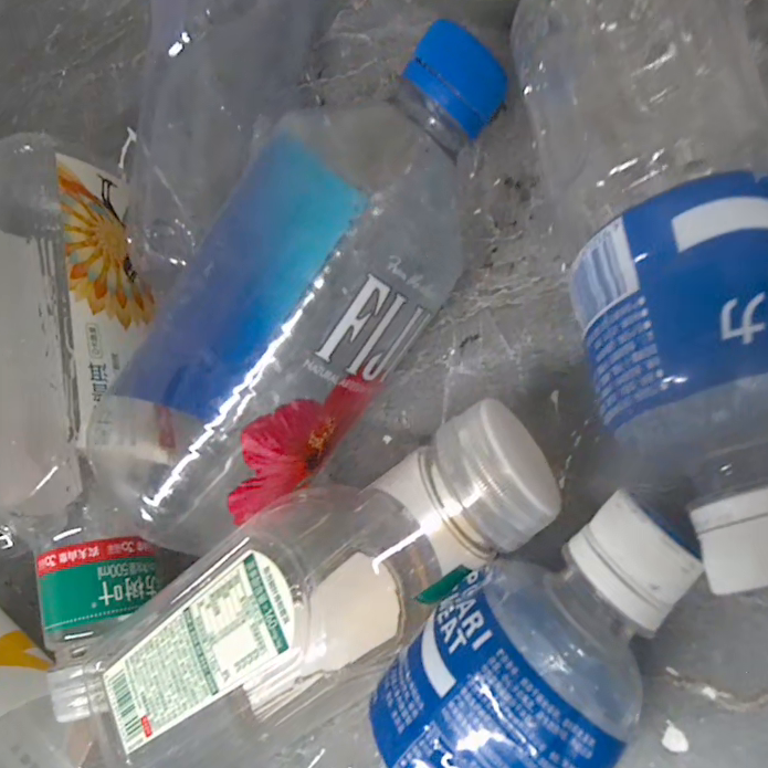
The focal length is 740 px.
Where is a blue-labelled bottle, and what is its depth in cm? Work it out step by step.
Position in the image: (328, 262)
Edge pixels: (153, 540), (471, 36)
Size in pixels = √((471 - 153)² + (540 - 36)²) = 596 px
Actual size ≈ 17.6 cm
Distance from the camera = focal length × actual size / size in pixels = 740 × 17.6 / 596 = 21.9 cm
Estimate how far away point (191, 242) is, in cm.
25.9
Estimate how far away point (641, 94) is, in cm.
18.3
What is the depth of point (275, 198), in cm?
22.9
